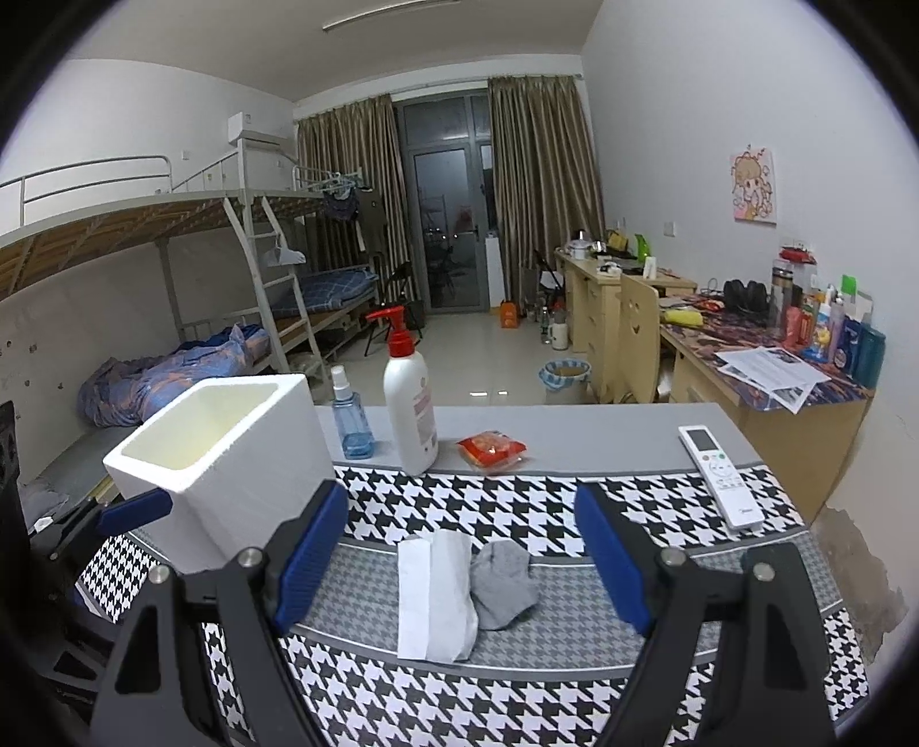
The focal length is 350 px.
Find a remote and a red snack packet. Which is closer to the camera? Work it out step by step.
Remote: at (719, 474), depth ≈ 31.9 cm
Red snack packet: at (491, 448), depth ≈ 42.1 cm
Depths: 31.9 < 42.1
Closer to the camera: remote
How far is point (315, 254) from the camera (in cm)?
373.8
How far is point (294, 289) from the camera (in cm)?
200.7
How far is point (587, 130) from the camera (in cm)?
276.5
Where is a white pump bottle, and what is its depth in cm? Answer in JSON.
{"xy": [408, 408], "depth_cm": 38.2}
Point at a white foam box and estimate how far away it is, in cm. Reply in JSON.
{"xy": [224, 460], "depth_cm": 20.9}
